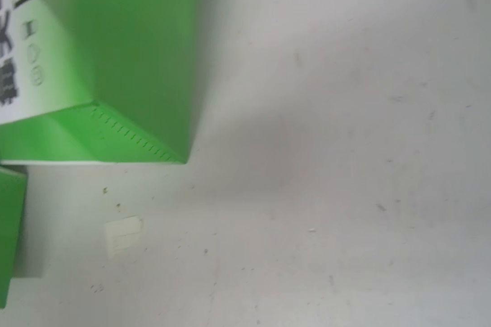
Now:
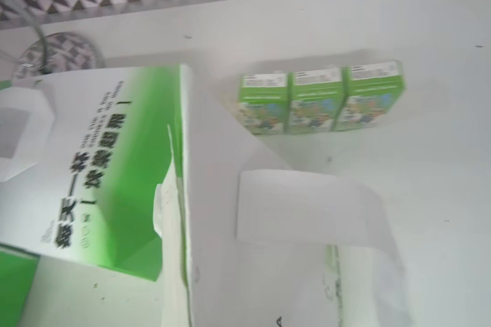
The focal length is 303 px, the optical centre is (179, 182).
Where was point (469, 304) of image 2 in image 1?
out of view
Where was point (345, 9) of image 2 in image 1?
out of view
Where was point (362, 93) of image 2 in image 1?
out of view
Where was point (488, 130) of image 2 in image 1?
out of view
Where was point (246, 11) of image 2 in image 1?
out of view
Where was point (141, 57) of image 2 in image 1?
out of view
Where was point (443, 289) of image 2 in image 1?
out of view
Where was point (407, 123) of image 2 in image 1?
out of view
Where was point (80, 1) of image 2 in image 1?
out of view
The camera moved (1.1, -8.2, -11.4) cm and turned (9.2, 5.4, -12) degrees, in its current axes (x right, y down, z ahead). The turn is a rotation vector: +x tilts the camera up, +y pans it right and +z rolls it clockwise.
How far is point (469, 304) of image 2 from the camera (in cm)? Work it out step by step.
In image 1: out of view, so can't triangulate
Depth by eye ≈ 27.6 cm
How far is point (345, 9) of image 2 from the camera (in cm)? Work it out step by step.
In image 1: out of view, so can't triangulate
Depth by eye ≈ 39.3 cm
